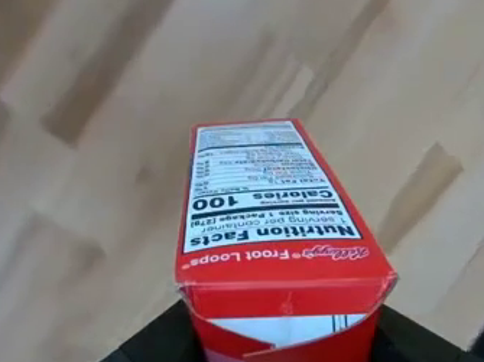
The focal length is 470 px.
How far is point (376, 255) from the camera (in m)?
0.09
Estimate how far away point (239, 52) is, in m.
0.26
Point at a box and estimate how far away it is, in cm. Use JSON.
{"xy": [285, 276], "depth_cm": 8.0}
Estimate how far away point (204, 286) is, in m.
0.08
